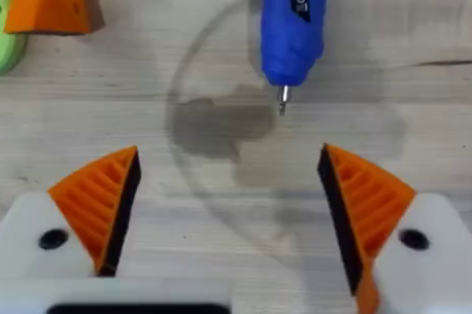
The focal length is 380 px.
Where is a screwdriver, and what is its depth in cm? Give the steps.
Pixel: (295, 16)
Edge pixels: (260, 32), (323, 37)
Apparent span = √((323 − 260)² + (37 − 32)²) = 63 px
Actual span ≈ 4.6 cm
Depth = focal length × actual span ÷ apparent span = 380 × 4.6 ÷ 63 = 27.7 cm
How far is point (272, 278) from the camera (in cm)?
36.5
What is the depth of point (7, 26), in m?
0.24
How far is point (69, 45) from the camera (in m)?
0.32
